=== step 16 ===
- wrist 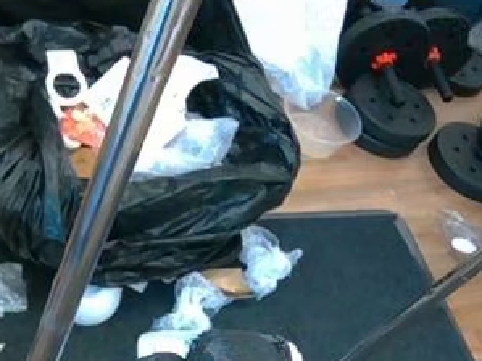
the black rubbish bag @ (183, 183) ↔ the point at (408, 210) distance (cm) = 59.1
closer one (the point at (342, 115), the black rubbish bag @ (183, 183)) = black rubbish bag @ (183, 183)
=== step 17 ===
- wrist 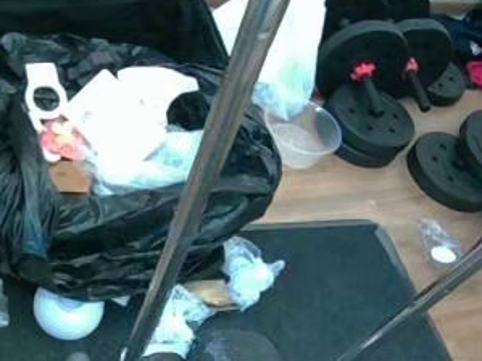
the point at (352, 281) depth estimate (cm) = 117.6
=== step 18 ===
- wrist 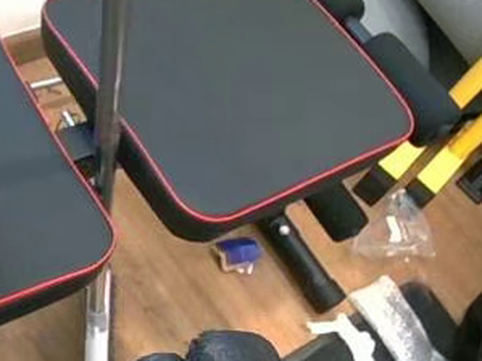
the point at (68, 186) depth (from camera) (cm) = 47.7
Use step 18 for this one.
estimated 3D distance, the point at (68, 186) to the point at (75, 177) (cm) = 0.9
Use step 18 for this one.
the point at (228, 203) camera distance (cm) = 52.7
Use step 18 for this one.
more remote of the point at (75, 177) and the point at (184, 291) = point at (184, 291)
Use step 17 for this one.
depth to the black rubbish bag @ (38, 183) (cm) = 77.8
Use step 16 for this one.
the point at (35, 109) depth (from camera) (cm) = 87.8
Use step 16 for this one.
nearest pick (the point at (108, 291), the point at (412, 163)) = point at (108, 291)
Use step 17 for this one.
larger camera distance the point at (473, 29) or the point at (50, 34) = point at (473, 29)
